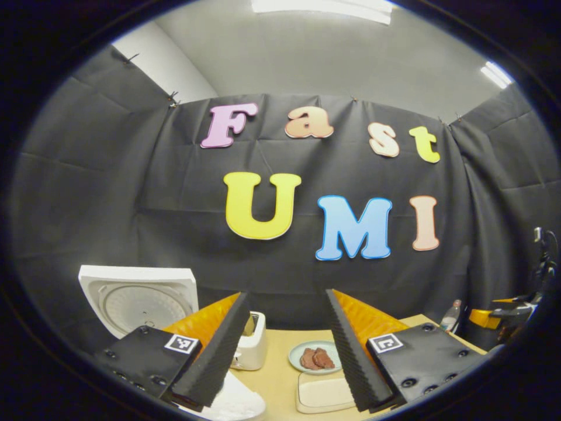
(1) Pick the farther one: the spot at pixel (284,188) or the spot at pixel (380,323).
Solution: spot at pixel (284,188)
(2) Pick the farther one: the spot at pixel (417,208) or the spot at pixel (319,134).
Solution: spot at pixel (319,134)
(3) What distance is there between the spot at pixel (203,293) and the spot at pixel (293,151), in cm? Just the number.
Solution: 91.3
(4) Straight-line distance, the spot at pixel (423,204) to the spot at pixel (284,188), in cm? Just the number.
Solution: 69.6
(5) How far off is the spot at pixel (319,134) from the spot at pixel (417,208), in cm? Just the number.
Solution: 65.0
